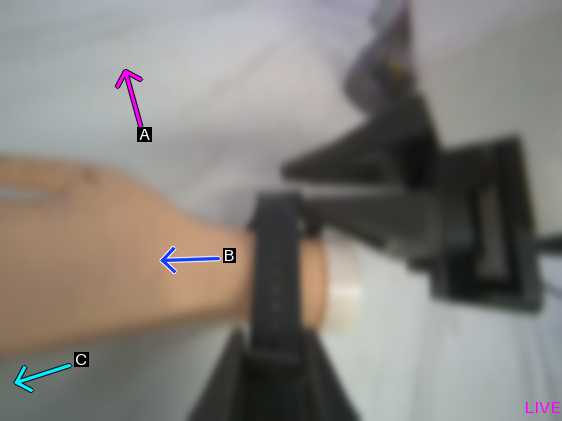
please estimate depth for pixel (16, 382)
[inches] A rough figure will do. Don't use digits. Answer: Four inches.
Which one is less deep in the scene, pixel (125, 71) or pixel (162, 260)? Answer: Pixel (162, 260).
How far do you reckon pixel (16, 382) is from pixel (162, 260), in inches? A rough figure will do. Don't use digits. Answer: Three inches.
